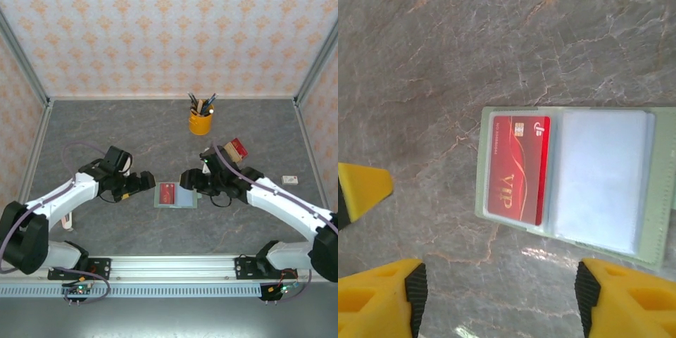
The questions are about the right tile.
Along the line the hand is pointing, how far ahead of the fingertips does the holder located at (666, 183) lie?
3.1 inches.
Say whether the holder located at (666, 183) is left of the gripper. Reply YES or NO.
NO.
